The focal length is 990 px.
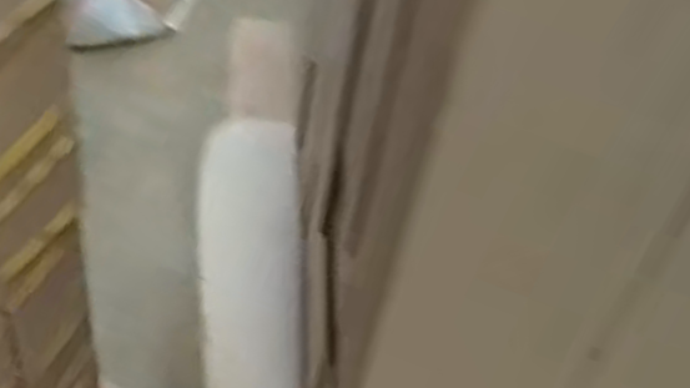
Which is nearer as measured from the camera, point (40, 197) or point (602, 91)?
point (602, 91)

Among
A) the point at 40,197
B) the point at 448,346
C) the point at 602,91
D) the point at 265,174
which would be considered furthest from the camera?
the point at 265,174

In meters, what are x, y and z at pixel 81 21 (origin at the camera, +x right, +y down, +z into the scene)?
(-0.554, -0.364, 2.046)

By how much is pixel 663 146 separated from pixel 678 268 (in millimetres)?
624

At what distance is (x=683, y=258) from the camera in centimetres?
101.7

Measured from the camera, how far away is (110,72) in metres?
2.246

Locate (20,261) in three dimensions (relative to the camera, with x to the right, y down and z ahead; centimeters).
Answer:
(-24.6, 5.1, 72.7)

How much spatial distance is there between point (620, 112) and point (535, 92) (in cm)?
4.3

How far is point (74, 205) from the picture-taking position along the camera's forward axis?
0.768 meters

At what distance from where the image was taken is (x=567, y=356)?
0.528m

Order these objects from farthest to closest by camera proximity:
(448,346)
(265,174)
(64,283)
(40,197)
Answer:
1. (265,174)
2. (64,283)
3. (40,197)
4. (448,346)

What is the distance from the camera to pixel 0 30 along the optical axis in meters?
0.572

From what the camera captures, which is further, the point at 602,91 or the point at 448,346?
the point at 448,346

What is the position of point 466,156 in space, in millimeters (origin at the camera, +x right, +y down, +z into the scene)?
(60, -19, 513)

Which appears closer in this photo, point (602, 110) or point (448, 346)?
point (602, 110)

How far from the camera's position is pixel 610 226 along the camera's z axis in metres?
0.472

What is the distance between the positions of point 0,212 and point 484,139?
0.351m

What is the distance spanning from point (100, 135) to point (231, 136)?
0.972 meters

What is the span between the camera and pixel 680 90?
42.1 cm

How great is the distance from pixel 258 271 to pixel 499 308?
374 mm

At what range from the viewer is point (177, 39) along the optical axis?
2258 mm

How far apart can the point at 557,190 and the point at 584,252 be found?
33 mm

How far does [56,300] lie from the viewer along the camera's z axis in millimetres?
822
